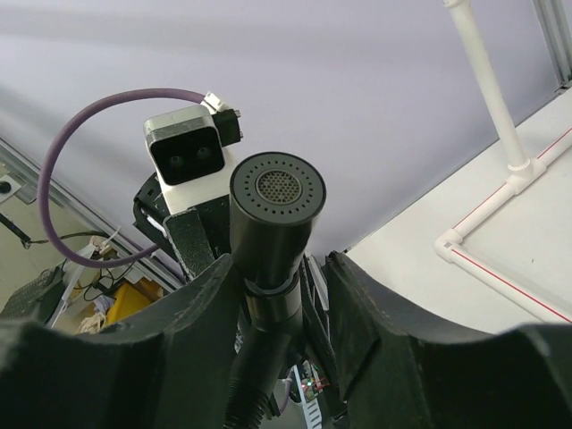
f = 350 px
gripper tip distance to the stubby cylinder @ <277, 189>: 5.3 centimetres
